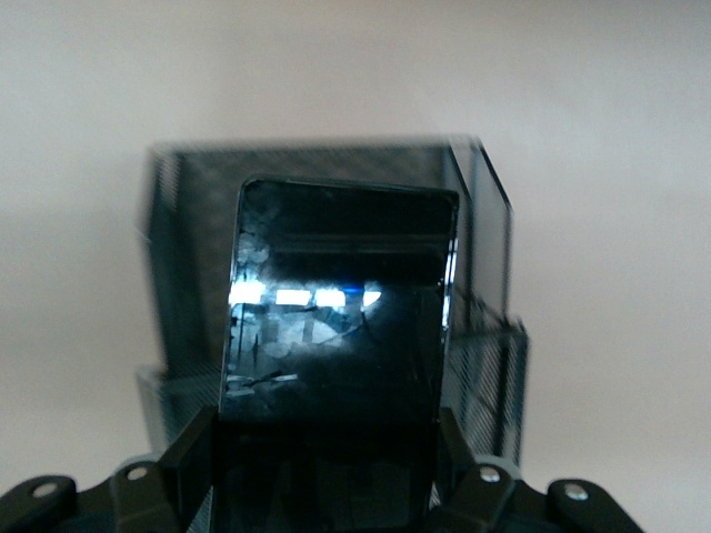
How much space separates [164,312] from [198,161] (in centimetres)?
14.6

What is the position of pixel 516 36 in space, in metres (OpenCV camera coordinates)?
(0.146, -0.216, 0.395)

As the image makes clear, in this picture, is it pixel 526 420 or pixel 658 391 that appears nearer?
pixel 526 420

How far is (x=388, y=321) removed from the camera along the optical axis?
0.455 feet

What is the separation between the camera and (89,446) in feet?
1.320

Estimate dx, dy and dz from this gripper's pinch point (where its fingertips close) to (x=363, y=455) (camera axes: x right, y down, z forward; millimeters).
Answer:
(13, 2, -23)

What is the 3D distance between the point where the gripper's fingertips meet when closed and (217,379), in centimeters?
11.3

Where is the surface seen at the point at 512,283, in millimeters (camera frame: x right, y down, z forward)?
(165, 17, 458)

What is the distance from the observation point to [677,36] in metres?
0.430

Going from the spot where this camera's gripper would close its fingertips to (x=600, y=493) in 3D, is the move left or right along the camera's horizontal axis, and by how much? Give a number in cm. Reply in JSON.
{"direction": "right", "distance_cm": 6.7}

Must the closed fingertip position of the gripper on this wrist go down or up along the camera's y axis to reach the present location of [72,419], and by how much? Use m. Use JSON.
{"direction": "down", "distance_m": 0.080}

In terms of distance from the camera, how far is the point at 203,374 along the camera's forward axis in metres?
0.250

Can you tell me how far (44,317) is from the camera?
0.367 m

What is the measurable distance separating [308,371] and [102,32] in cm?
33.7

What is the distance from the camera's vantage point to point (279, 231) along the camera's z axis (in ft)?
0.454

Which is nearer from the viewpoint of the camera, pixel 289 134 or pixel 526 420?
pixel 289 134

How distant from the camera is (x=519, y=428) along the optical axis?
1.074ft

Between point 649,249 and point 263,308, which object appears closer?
point 263,308

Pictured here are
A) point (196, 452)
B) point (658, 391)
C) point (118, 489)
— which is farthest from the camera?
point (658, 391)

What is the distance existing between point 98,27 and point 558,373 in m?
0.558

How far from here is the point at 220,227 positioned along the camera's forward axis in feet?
1.236

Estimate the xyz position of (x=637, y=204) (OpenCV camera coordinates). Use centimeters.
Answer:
(30.6, -7.0, 46.7)

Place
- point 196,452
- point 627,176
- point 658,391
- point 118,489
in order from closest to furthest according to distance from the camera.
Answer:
point 118,489, point 196,452, point 627,176, point 658,391

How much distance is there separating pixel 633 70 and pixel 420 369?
45.2 cm

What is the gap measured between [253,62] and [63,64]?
0.468ft

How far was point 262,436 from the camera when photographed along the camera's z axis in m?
0.141

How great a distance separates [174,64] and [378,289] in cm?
30.6
